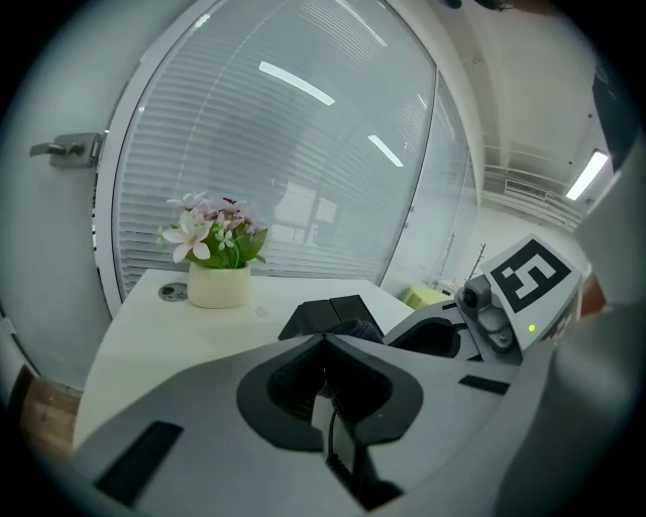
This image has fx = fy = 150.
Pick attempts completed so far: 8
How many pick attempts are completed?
8 pick attempts have been completed.

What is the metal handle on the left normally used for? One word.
Opening

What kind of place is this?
An office-like indoor room

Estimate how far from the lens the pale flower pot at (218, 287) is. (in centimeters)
Approx. 23.5 cm.

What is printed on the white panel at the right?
It is a black and white square marker pattern.

